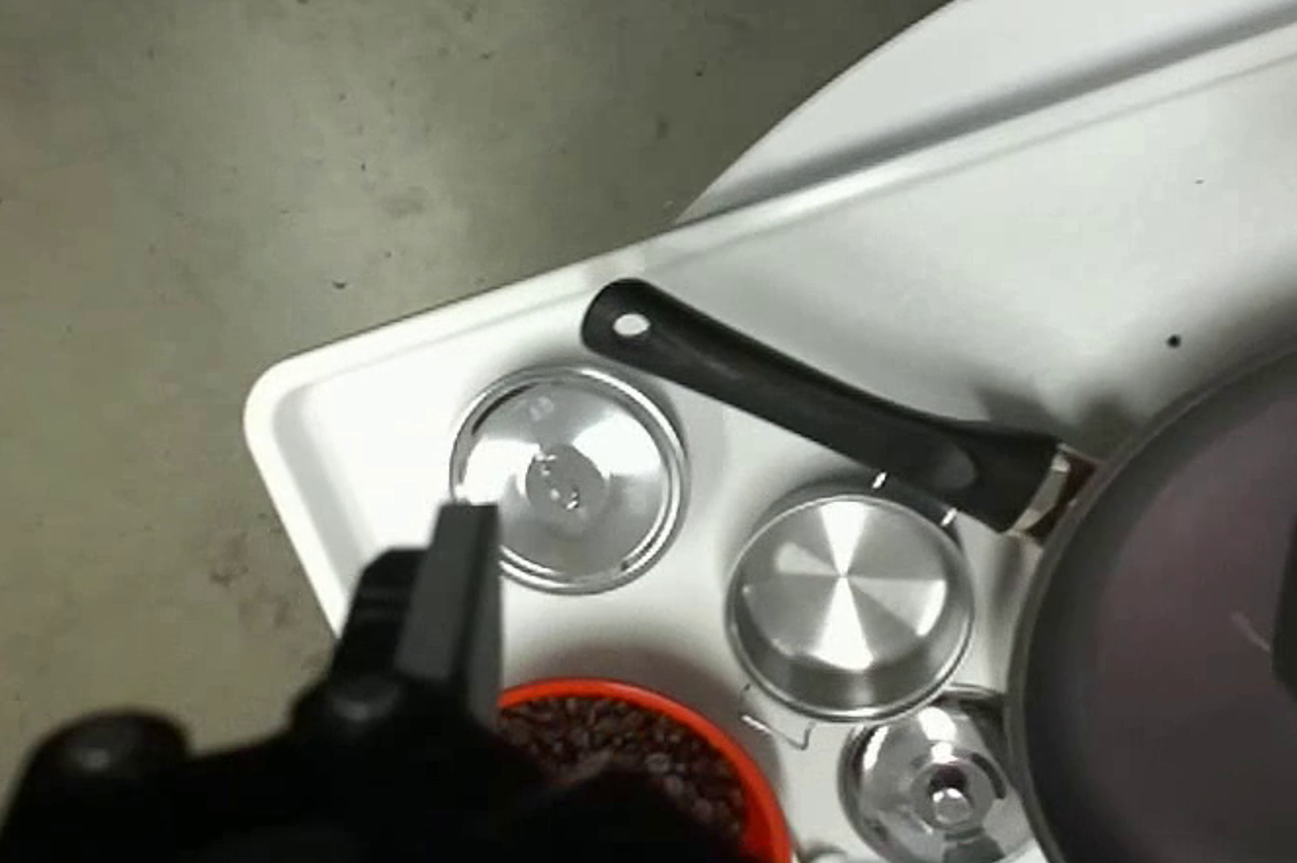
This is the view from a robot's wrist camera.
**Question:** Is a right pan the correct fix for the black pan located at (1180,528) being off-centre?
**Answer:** yes

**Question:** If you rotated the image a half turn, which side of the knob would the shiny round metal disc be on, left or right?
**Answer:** right

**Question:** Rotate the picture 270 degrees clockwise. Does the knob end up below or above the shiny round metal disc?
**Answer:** above

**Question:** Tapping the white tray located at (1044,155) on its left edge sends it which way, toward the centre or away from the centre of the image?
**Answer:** away from the centre

